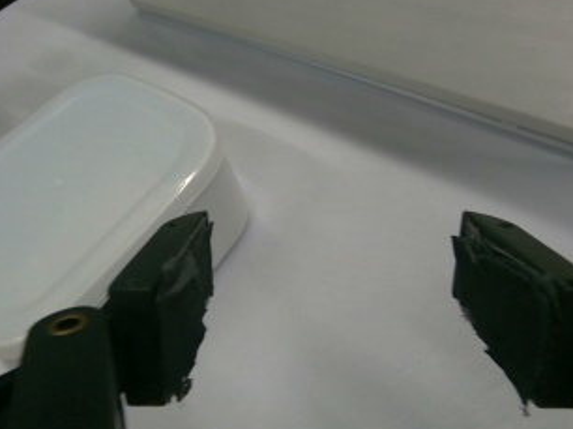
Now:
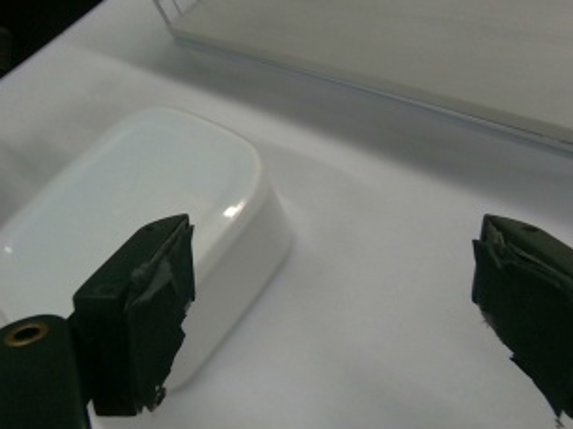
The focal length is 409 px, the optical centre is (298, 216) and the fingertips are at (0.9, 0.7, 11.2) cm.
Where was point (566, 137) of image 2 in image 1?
[524, 124]
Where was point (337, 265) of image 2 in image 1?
[297, 245]
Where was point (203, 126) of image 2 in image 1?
[155, 95]
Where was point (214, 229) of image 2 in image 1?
[161, 201]
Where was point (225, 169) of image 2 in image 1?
[176, 141]
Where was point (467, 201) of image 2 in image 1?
[427, 185]
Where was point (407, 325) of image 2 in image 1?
[370, 310]
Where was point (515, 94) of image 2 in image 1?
[478, 80]
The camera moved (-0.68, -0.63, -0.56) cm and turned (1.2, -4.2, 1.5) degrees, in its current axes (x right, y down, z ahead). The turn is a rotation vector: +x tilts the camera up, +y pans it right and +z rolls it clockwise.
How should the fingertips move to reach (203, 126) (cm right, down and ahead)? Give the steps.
Same point in image 1: (155, 95)
Lens distortion: small
Corrected for the turn = (155, 95) rotated by (-1.2, 4.2, -1.5) degrees = (186, 110)
Disparity in x = 186 - 203 = -17 px
Pixels from centre = 186 - 298 = -112 px
Depth = (focal length × move right - pixels from centre × move ahead) / disparity = (409 × (-0.68) - (-112) × (-0.56)) / (-17) = (-278.12 - 62.72) / (-17) = -340.84 / (-17) = 20.0 cm
Right of the camera = (x - centre x) × depth / focal length = (203 - 298) × 20.0 / 409 = -4.6 cm
Down from the camera = (y - centre y) × depth / focal length = (126 - 216) × 20.0 / 409 = -4.4 cm
Offset = (right, down, depth) - fingertips = (-4.6, -4.4, 20.0) - (0.9, 0.7, 11.2) = (-5.5, -5.1, 8.8) cm
Would closing now pinch that exact spot? no
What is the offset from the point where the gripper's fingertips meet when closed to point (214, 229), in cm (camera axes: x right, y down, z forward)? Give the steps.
Same point in image 1: (161, 201)
Lens distortion: small
Corrected for the turn = (161, 201) rotated by (-1.2, 4.2, -1.5) degrees = (193, 213)
Disparity in x = 193 - 214 = -21 px
Pixels from centre = 193 - 298 = -105 px
Depth = (focal length × move right - pixels from centre × move ahead) / disparity = (409 × (-0.68) - (-105) × (-0.56)) / (-21) = (-278.12 - 58.8) / (-21) = -336.92 / (-21) = 16.0 cm
Right of the camera = (x - centre x) × depth / focal length = (214 - 298) × 16.0 / 409 = -3.3 cm
Down from the camera = (y - centre y) × depth / focal length = (229 - 216) × 16.0 / 409 = 0.5 cm
Offset = (right, down, depth) - fingertips = (-3.3, 0.5, 16.0) - (0.9, 0.7, 11.2) = (-4.2, -0.2, 4.8) cm
Would closing now pinch that exact spot? no
